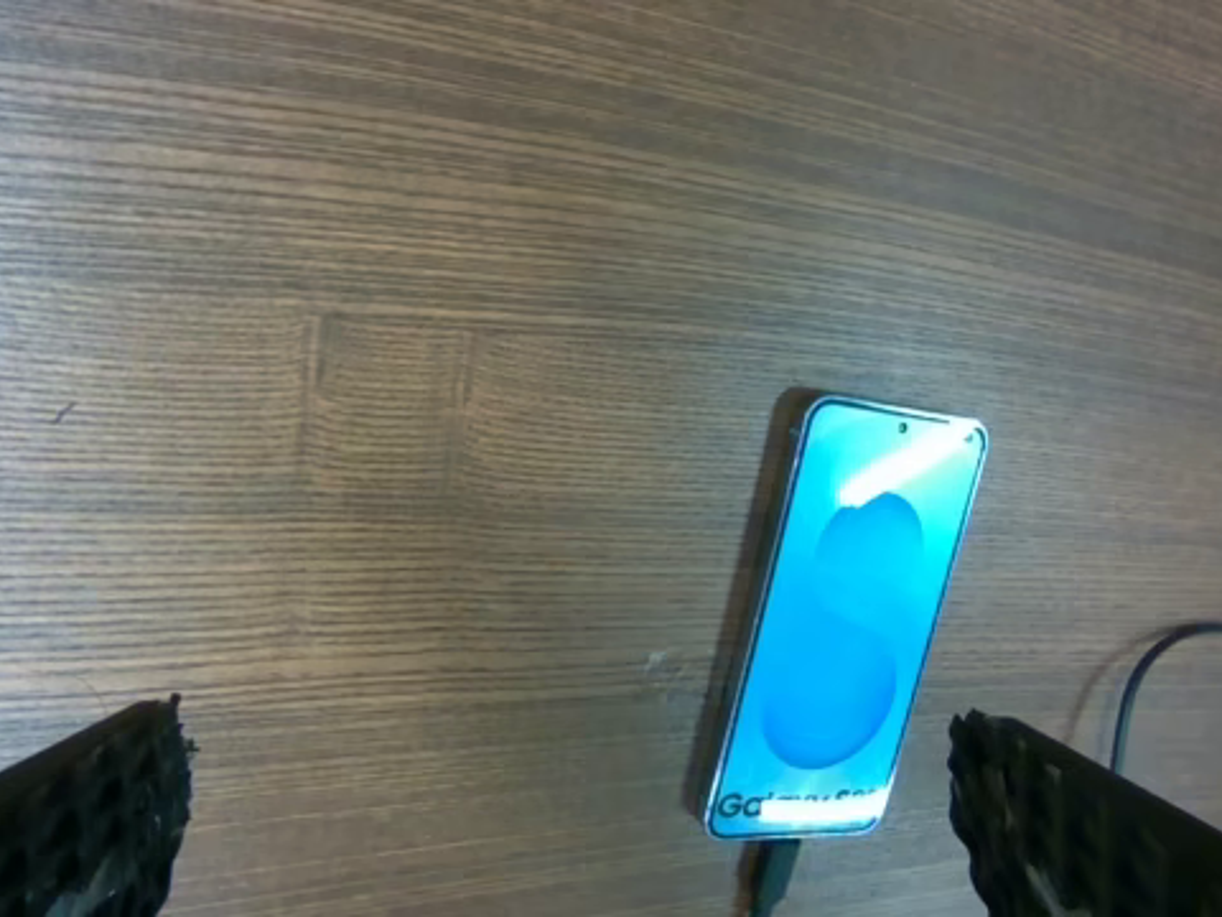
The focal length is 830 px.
Let me know the length of the phone.
[A] 9.2 inches
[B] 5.7 inches
B

Depth of the phone from the viewer?
[A] 17.2 inches
[B] 10.0 inches
B

